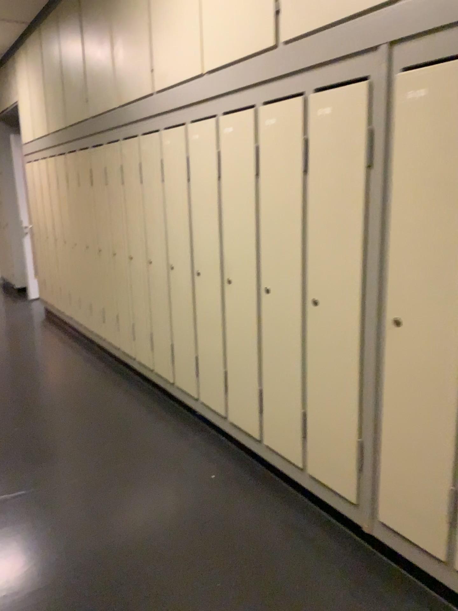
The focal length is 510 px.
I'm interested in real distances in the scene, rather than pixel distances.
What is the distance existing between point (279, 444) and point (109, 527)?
0.84m

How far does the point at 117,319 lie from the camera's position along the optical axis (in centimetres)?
409

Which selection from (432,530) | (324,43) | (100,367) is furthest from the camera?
(100,367)

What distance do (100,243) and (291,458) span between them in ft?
8.46

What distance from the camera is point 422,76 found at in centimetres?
152

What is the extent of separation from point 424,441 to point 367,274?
0.60 m

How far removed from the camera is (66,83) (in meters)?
4.28

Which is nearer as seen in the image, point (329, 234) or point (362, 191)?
point (362, 191)

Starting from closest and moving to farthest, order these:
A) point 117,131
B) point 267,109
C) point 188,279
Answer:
point 267,109 → point 188,279 → point 117,131

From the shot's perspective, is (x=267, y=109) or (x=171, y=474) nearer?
(x=267, y=109)

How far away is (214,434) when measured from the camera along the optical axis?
118 inches

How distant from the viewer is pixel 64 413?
332 cm

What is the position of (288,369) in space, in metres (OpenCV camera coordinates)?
(0.27, 0.32, 2.27)

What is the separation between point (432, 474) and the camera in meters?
1.68

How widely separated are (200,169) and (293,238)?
817 mm

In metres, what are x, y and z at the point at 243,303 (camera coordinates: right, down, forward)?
(0.08, 0.02, 2.49)

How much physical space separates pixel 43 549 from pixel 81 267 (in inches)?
119

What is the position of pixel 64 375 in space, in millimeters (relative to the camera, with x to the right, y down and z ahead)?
(-1299, 603, 4027)

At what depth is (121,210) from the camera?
369cm

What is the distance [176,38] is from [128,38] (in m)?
0.67

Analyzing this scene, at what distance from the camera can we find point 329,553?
2.00 metres

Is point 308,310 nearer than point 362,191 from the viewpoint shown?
No

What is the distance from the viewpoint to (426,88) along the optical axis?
4.95ft
